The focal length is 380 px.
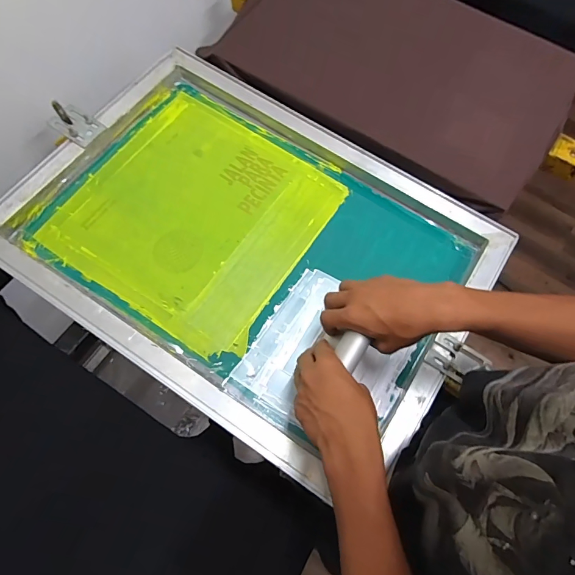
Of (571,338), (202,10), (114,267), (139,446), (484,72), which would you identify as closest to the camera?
(571,338)

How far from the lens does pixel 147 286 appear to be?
21.99 inches

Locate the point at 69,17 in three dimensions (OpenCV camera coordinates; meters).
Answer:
(-0.507, -0.627, 0.943)

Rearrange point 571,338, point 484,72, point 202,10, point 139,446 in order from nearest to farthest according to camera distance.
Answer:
point 571,338 < point 139,446 < point 484,72 < point 202,10

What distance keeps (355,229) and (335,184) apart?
0.286 ft

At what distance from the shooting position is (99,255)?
577 millimetres

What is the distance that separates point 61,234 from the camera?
589 mm

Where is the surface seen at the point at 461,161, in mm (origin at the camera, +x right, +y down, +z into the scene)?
(311, -223, 669)

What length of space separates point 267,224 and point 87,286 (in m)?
0.275

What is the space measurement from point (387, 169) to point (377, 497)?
0.487 m

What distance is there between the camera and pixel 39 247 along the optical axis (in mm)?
580

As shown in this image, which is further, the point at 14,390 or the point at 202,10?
the point at 202,10

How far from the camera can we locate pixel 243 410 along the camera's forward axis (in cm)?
46.7

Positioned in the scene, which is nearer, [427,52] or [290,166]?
[290,166]

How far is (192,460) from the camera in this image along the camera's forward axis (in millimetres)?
637

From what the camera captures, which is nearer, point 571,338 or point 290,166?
point 571,338

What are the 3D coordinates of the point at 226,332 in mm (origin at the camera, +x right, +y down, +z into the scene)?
(-85, 64, 530)

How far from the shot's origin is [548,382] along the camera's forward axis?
0.881 feet

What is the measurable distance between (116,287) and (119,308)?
1.34 inches

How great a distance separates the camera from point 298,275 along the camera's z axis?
564 millimetres

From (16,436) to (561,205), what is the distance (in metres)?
2.046

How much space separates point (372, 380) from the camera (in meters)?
0.507

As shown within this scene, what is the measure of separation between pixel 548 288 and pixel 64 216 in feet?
5.484
